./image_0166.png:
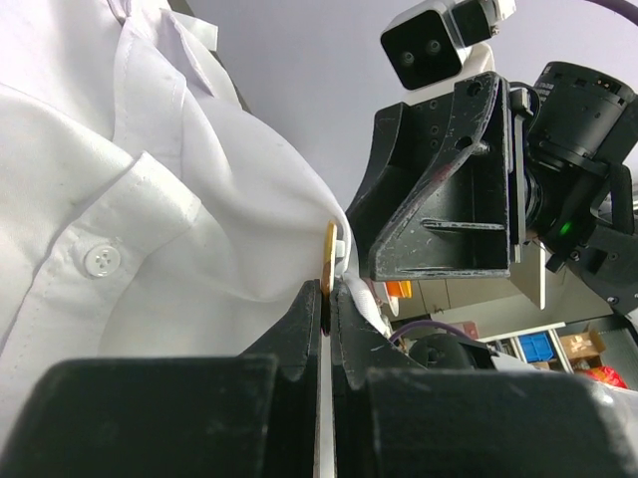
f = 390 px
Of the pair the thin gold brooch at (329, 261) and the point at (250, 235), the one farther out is the point at (250, 235).
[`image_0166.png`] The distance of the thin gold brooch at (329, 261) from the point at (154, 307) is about 3.0 inches.
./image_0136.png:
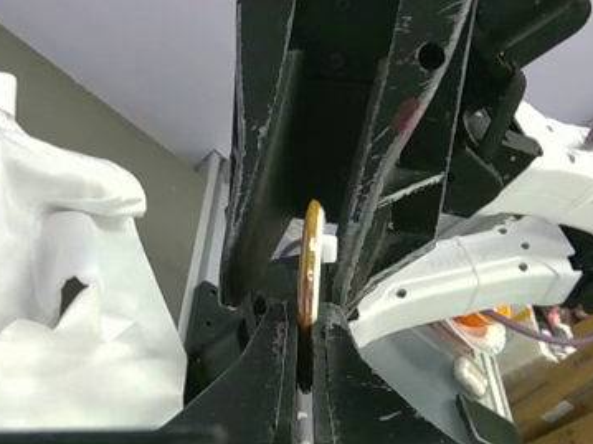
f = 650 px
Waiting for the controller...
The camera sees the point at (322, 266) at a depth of 6.2 inches.
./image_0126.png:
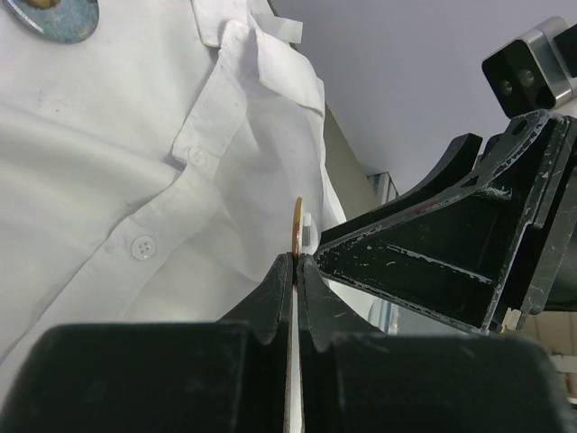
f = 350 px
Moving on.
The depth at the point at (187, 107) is 7.9 inches.
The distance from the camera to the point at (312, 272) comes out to 4.6 inches.
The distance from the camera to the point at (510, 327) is 6.0 inches.
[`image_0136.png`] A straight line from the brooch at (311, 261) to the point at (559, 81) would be 26.8 inches long.
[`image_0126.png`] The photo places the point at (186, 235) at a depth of 6.9 inches.
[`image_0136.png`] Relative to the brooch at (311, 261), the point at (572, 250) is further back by 14.3 inches.
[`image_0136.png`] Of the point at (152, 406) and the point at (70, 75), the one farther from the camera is the point at (70, 75).
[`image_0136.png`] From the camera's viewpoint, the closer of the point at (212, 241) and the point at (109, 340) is the point at (109, 340).
